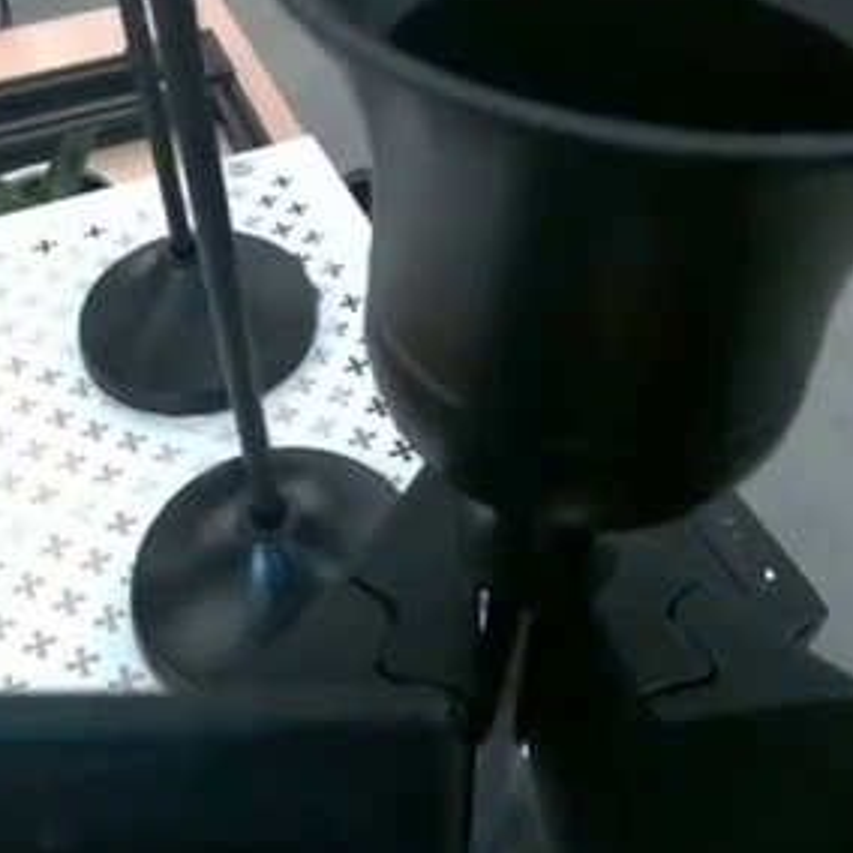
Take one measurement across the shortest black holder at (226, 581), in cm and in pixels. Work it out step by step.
Actual span: about 5.9 cm
Opposite edges: (141, 648), (344, 457)
Span in the image = sqrt((344 - 141)^2 + (648 - 457)^2) = 279 px
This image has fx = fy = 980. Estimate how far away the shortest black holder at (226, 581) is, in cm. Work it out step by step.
Depth = focal length * actual span / span in the image = 980 * 5.9 / 279 = 20.7 cm
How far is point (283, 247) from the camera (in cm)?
28.9
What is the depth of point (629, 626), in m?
0.067
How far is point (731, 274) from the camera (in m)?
0.058
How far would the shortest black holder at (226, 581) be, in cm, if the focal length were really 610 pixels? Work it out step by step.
Depth = focal length * actual span / span in the image = 610 * 5.9 / 279 = 12.9 cm
